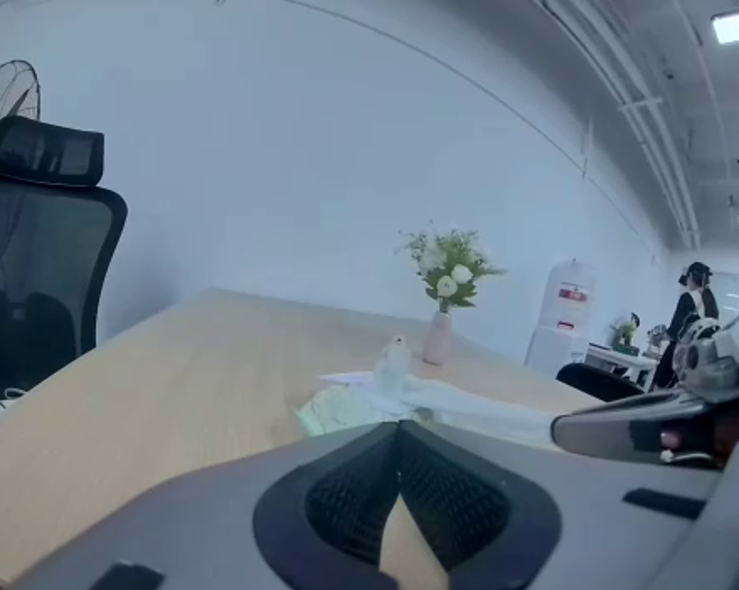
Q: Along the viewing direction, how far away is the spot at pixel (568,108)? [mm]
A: 1361
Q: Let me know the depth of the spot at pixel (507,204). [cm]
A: 126.8
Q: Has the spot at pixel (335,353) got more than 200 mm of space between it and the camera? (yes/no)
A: Yes
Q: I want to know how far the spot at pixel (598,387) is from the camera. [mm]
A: 669
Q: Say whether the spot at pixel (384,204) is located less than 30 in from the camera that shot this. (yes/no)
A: No
